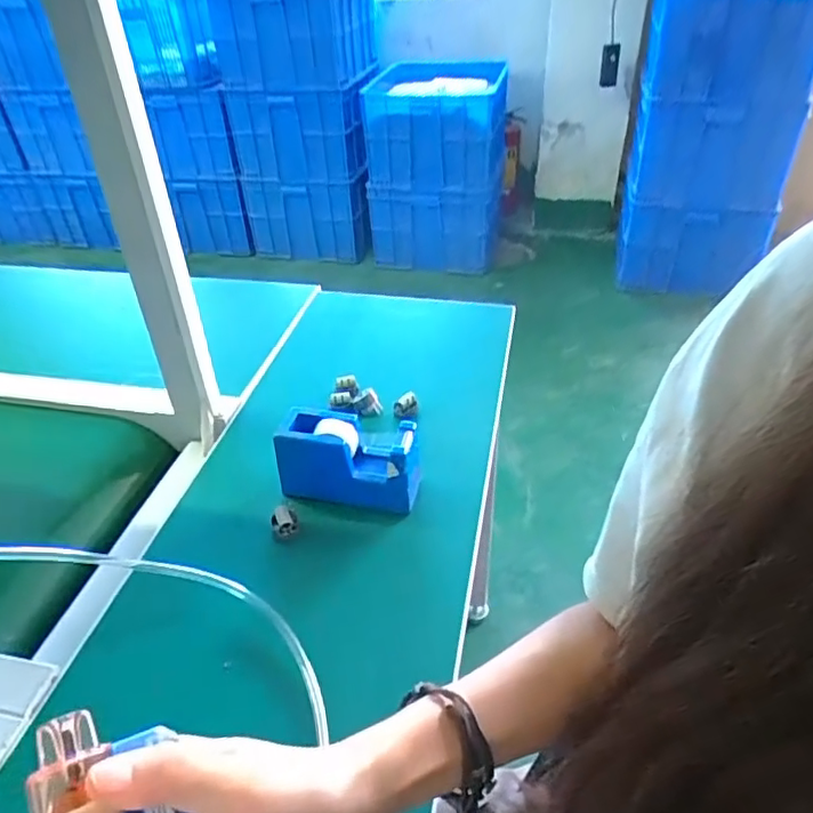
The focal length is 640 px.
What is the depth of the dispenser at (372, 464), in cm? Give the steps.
Edges: (274, 449), (420, 468)
Physical size ≈ 14.1 cm
Size in pixels = √((420 - 274)² + (468 - 449)²) = 147 px
Distance from the camera = focal length × physical size / size in pixels = 640 × 14.1 / 147 = 61.4 cm
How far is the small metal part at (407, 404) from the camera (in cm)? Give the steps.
Edges: (408, 391), (408, 420)
Physical size ≈ 3.3 cm
Size in pixels = 420 - 391 = 29 px
Distance from the camera = focal length × physical size / size in pixels = 640 × 3.3 / 29 = 72.8 cm
